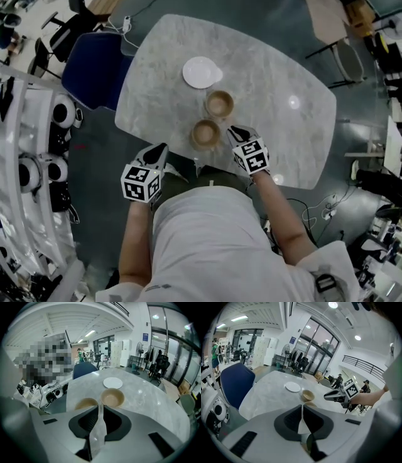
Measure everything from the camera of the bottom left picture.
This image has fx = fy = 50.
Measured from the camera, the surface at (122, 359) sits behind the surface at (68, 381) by 1.50 meters.
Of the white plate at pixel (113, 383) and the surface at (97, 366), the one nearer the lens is the white plate at pixel (113, 383).
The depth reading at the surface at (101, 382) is 0.40 meters.
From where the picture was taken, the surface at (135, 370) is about 2.11 meters away.
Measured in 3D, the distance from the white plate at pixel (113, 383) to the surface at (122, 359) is 3.02 meters.
